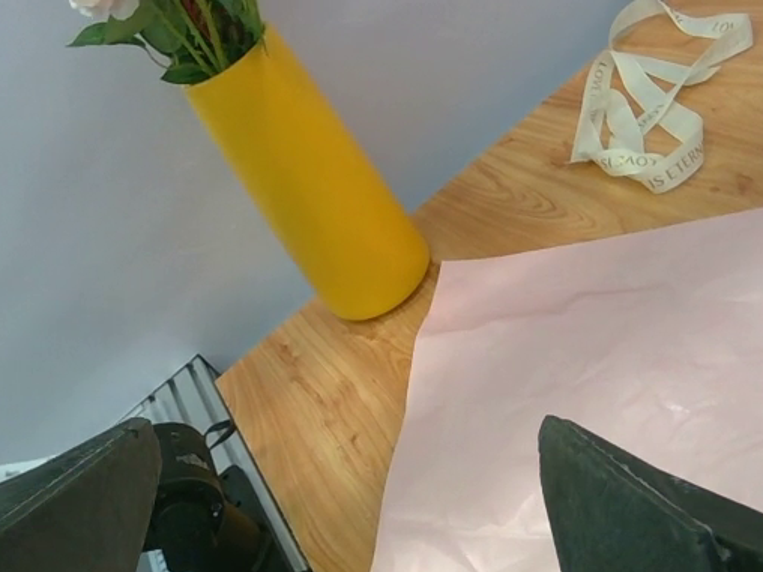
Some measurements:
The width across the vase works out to 10.5 cm.
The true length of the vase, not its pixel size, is 26.1 cm.
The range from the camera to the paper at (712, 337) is 44.4 cm.
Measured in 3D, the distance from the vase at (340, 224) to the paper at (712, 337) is 30.9 cm.
